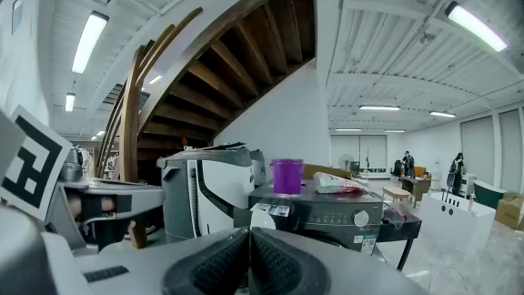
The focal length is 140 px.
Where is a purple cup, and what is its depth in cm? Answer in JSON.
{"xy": [287, 177], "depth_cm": 63.5}
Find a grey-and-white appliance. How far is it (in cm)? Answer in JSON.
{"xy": [203, 193], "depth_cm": 84.5}
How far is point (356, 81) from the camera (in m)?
2.10
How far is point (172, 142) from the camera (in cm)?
186.6
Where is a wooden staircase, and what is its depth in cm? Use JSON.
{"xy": [234, 62], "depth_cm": 124.2}
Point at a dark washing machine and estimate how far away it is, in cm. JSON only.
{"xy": [336, 218], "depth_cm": 48.2}
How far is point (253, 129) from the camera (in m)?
2.10
